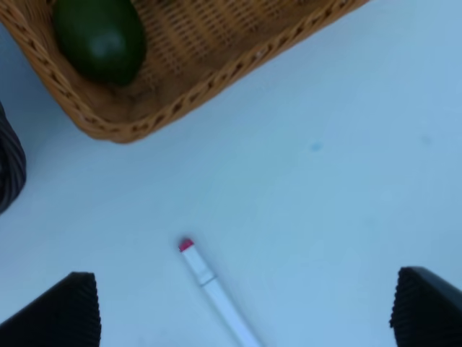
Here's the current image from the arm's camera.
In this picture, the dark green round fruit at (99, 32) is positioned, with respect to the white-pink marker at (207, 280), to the left.
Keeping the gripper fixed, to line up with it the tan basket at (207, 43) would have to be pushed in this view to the right.
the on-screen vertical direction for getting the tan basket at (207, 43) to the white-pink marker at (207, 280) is down
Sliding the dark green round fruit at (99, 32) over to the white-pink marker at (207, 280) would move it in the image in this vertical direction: down.
